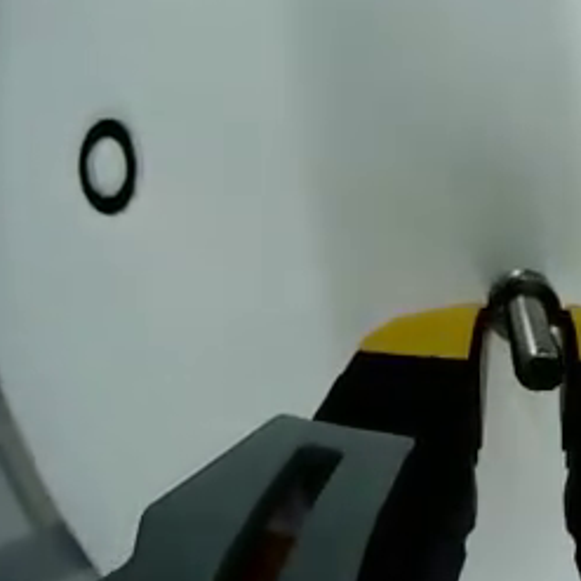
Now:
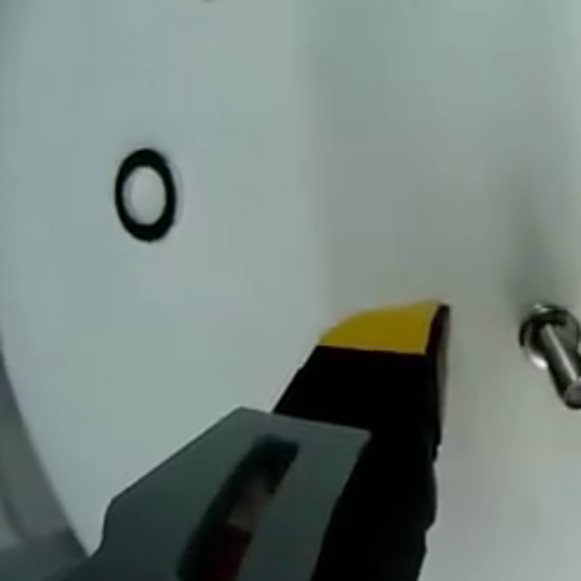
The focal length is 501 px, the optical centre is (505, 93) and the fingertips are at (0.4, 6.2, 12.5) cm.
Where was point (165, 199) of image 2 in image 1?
[126, 169]
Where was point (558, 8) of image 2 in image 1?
out of view
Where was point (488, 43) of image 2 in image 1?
out of view
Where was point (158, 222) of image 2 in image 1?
[120, 193]
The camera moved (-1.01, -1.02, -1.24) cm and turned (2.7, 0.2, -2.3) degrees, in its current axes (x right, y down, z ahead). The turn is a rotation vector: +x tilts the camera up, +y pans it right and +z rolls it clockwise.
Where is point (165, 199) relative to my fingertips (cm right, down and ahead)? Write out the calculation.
Same point in image 1: (126, 169)
Lens distortion: too large to triangulate
Depth ≈ 15.0 cm
Right of the camera ≈ -12.5 cm
Down from the camera ≈ 3.9 cm
Offset = (right, down, depth) − fingertips = (-12.5, 3.9, 15.0) − (0.4, 6.2, 12.5) = (-12.9, -2.3, 2.5) cm
Would the fingertips close on that exact spot? no
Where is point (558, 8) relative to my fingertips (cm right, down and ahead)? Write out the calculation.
Same point in image 1: out of view, so can't triangulate
Depth ≈ 17.1 cm
Right of the camera = (x − centre x) × depth / focal length = (558 − 505) × 17.1 / 501 = 1.8 cm
Down from the camera = (y − centre y) × depth / focal length = (8 − 93) × 17.1 / 501 = -2.9 cm
Offset = (right, down, depth) − fingertips = (1.8, -2.9, 17.1) − (0.4, 6.2, 12.5) = (1.4, -9.1, 4.6) cm
Would the fingertips close on that exact spot? no
